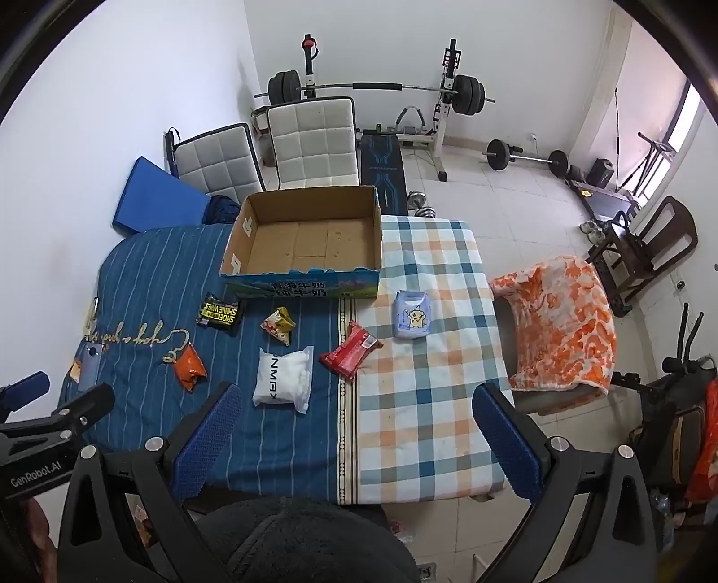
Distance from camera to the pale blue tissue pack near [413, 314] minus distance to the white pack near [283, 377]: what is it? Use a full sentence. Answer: The pale blue tissue pack near [413, 314] sits deeper in the scene than the white pack near [283, 377], by 79 millimeters.
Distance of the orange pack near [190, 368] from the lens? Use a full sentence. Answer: The image puts the orange pack near [190, 368] at a depth of 492 millimeters.
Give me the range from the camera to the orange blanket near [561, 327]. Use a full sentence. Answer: Looking through the camera, the orange blanket near [561, 327] is about 559 millimeters away.
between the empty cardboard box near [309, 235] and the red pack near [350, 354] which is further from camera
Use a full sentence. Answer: Given the empty cardboard box near [309, 235] and the red pack near [350, 354], the farther one from the lens is the empty cardboard box.
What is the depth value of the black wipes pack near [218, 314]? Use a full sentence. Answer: The distance between the lens and the black wipes pack near [218, 314] is 574 millimeters.
